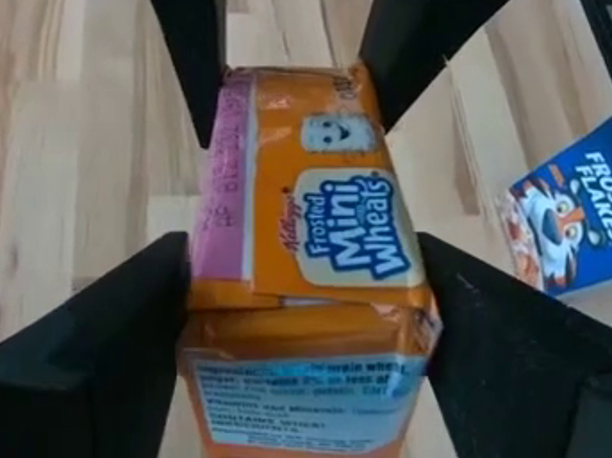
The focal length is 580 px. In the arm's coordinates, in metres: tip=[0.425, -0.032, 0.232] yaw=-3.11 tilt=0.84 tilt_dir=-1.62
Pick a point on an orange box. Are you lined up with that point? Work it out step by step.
Orange box: pixel (309, 335)
Where the gripper would land if lowered straight down: (305, 260)
Error right in the image ≈ -0.003 m
Error up in the image ≈ -0.017 m
Image right, in the arm's axes = (cos(yaw), sin(yaw)) = (cos(-3.11), sin(-3.11)) = (-1.000, -0.032)
Image up, in the arm's axes = (-sin(yaw), cos(yaw)) = (0.032, -1.000)
Move = error right × image right + error up × image up = -0.003 × (-1.000, -0.032) + (-0.017) × (0.032, -1.000) = (0.002, 0.017) m
Goal = tip + move = (0.425, -0.032) + (0.002, 0.017) = (0.427, -0.015) m
Distance to move = √(0.002² + 0.017²) = 0.017 m
Lined up (within 0.02 m)? 0.017 < 0.02, so yes
